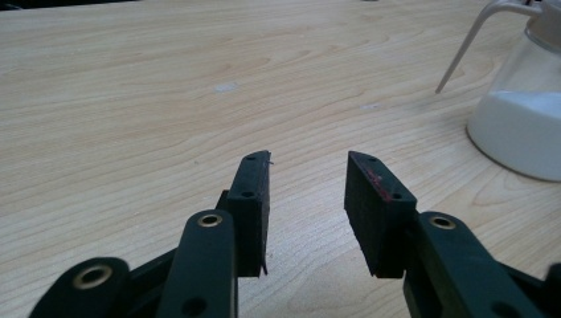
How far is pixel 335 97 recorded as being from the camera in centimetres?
25.1

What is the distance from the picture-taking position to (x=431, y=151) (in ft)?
0.67

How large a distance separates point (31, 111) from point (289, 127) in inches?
7.64

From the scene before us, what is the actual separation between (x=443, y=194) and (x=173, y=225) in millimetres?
160

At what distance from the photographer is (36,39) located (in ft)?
0.99

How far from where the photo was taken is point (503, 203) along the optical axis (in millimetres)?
174

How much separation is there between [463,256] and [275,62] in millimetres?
265

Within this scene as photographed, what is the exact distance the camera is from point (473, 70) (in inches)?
11.91

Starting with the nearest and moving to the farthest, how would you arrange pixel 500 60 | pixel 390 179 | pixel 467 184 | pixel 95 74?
pixel 390 179, pixel 467 184, pixel 95 74, pixel 500 60

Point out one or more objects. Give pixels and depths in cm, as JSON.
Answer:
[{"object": "jar", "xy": [523, 111], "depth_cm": 18.9}]

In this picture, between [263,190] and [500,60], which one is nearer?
[263,190]

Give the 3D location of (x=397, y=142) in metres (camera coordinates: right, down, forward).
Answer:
(0.086, -0.012, 0.211)

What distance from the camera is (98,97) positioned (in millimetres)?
233

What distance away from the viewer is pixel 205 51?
0.30m

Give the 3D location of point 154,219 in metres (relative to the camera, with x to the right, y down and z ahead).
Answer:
(-0.068, 0.032, 0.154)

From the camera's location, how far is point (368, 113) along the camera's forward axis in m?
0.24

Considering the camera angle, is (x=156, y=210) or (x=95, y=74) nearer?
(x=156, y=210)

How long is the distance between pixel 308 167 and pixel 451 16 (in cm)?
41.2
